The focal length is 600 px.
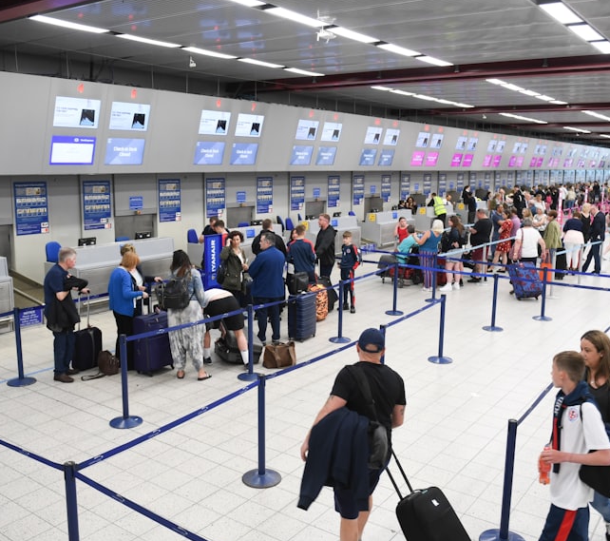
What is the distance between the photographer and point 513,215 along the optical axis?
550 inches

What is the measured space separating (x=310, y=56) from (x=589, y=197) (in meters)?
28.7

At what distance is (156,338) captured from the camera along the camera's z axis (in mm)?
7048

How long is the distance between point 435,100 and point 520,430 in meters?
13.8

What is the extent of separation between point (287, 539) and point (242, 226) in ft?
33.8

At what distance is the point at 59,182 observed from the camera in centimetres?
1077

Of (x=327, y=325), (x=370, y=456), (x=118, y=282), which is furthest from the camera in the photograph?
(x=327, y=325)

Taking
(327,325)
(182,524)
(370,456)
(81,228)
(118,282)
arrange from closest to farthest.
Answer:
(370,456) < (182,524) < (118,282) < (327,325) < (81,228)

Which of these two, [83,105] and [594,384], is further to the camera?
[83,105]

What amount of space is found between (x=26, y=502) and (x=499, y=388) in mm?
4839

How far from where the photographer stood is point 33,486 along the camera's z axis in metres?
4.62

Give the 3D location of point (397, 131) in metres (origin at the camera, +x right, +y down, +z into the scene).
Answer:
(2.84, -4.26, 18.47)

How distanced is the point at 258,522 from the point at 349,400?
4.89 ft

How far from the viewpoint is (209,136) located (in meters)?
12.2

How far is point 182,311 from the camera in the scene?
6.84 m

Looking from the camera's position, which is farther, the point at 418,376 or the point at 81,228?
the point at 81,228

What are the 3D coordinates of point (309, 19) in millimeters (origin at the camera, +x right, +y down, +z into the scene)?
(52, -3105, 7424)

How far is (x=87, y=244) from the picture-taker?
1126 centimetres

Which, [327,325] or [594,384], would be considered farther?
[327,325]

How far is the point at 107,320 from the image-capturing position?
32.3 ft

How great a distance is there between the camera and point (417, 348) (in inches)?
323

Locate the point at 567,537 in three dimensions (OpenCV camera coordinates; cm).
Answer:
(142, 145, 328)

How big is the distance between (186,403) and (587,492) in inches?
162
